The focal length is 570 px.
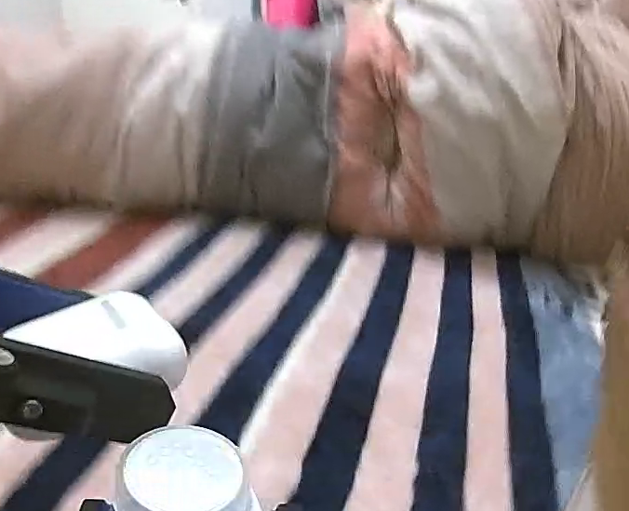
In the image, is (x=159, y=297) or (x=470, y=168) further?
(x=470, y=168)

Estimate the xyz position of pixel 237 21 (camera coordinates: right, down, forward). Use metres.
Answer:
(-0.085, -0.313, 0.713)

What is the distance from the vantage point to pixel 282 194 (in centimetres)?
64.9

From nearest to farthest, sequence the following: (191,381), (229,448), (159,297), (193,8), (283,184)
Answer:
1. (229,448)
2. (191,381)
3. (159,297)
4. (283,184)
5. (193,8)

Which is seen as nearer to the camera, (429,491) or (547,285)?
(429,491)

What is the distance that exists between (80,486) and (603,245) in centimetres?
62.7

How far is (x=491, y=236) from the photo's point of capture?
658 mm

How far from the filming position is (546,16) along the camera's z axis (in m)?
0.54

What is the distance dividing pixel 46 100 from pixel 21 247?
0.18 meters

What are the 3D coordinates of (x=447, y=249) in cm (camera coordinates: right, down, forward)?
(15.8, -1.1, 67.0)

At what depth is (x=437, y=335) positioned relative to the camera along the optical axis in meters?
0.47

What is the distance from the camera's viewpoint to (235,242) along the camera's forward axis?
62.5cm

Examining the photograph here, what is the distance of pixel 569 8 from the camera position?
58.1cm

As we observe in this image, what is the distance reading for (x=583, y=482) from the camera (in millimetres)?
205

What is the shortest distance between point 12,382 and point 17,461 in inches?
9.11

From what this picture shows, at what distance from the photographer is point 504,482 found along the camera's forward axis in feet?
1.03

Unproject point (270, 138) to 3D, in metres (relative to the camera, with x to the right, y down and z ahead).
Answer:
(-0.044, -0.129, 0.622)

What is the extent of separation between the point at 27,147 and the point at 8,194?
0.10 meters

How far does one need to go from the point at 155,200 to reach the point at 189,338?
0.972ft

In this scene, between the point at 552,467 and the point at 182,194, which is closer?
the point at 552,467

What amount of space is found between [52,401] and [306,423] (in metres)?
0.26

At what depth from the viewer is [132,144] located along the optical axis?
62.7 cm

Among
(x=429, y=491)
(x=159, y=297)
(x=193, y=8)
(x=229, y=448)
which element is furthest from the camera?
(x=193, y=8)
